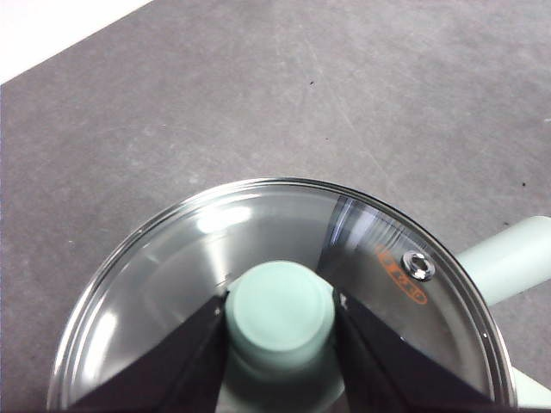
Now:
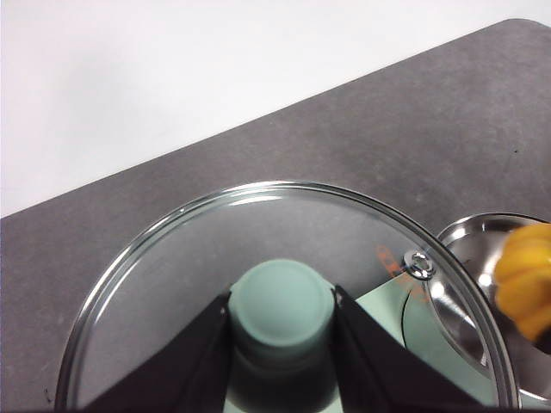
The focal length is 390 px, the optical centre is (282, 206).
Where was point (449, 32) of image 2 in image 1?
out of view
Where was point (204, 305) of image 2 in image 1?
moved
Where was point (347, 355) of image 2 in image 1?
on the gripper
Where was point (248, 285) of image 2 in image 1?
moved
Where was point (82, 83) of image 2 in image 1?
out of view
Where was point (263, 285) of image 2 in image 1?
moved
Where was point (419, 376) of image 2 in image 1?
on the gripper
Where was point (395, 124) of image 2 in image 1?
[155, 81]
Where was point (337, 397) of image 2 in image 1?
moved
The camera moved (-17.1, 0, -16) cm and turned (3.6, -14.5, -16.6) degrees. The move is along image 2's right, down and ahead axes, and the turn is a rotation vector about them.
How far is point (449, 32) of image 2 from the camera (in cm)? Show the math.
Match in image 1: out of view, so can't triangulate
Depth ≈ 78.5 cm
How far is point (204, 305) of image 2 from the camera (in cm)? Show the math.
Match in image 1: it moved, so can't triangulate
Depth ≈ 16.2 cm
